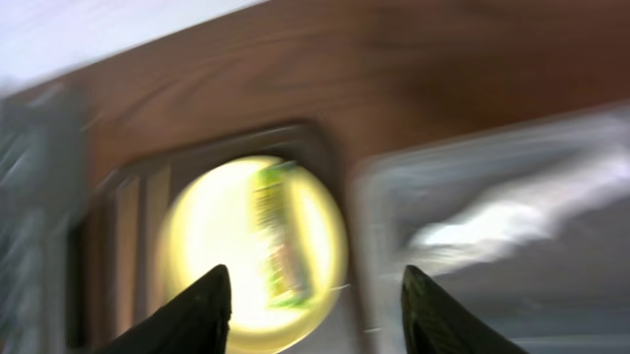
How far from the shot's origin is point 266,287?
31.4cm

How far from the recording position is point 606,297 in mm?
244

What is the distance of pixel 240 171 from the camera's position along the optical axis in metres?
0.330

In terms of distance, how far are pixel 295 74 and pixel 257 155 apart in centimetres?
9.9

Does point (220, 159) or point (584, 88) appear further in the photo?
point (220, 159)

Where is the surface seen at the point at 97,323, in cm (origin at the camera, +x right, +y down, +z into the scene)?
(-24.4, 16.8, 36.1)

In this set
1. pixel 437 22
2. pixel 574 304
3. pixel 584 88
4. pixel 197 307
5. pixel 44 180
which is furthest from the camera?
pixel 44 180

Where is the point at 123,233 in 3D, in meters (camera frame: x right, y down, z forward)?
(-0.222, 0.068, 0.373)

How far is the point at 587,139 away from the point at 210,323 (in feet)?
1.051

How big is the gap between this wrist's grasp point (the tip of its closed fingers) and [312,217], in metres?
0.211

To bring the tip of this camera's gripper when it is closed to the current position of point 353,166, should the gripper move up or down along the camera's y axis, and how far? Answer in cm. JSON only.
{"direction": "up", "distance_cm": 4.3}

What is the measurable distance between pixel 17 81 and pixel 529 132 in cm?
64.2

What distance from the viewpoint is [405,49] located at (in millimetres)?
321

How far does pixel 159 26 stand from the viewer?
0.388m

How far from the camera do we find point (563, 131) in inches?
10.62

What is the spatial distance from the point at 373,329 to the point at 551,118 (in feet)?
0.796

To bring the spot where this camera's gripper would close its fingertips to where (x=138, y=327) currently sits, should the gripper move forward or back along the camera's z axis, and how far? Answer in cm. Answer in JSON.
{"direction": "back", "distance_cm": 3.5}

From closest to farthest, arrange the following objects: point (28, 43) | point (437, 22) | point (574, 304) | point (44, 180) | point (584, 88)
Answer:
point (574, 304)
point (584, 88)
point (437, 22)
point (44, 180)
point (28, 43)

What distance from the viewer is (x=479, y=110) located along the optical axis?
0.293 meters

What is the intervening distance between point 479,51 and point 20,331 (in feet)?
1.700

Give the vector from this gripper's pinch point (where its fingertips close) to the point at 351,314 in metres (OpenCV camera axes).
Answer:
(0.037, 0.092, 0.197)

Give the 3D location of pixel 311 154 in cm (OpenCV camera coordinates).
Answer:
(0.0, -2.1, 32.6)

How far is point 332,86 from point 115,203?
292 mm

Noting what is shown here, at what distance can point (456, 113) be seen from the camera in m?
0.298

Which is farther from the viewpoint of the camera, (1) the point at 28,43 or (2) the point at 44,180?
(1) the point at 28,43

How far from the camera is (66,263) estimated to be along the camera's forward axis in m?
0.355
